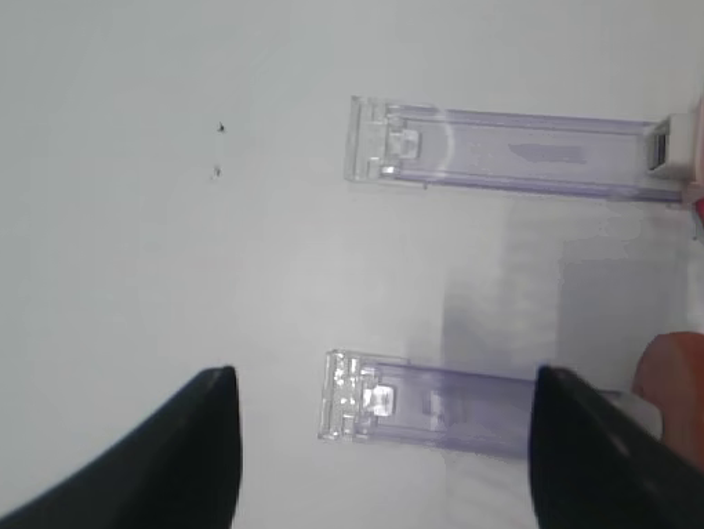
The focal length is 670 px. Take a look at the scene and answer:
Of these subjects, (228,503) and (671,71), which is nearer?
(228,503)

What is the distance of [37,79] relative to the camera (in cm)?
33.2

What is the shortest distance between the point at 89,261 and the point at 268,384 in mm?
104

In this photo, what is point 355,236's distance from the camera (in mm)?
306

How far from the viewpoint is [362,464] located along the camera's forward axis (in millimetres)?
303

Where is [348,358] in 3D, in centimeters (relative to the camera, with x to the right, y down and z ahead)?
(-0.1, 4.2, 30.5)

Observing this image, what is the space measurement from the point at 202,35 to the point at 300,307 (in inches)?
5.37

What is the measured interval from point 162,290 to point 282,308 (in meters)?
0.058

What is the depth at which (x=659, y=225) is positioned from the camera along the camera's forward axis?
0.937 feet

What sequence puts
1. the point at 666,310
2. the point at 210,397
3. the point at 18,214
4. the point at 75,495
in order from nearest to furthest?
the point at 75,495 → the point at 210,397 → the point at 666,310 → the point at 18,214

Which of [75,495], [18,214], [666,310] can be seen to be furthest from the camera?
[18,214]

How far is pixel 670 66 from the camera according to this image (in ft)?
0.937

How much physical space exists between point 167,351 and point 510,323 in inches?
6.16

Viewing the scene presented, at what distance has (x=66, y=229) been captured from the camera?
328mm

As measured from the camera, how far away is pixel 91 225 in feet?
1.070

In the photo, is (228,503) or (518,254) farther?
(518,254)

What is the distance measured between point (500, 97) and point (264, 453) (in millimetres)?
191

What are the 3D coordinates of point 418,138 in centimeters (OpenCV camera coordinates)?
(3.0, -5.7, 30.2)

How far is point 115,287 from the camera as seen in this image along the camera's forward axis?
0.324m

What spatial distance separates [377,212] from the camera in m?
0.305

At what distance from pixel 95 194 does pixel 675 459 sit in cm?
29.5

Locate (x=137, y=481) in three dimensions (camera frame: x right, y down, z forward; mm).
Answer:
(-25, 25, 82)

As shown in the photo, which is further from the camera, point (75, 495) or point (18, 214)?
point (18, 214)
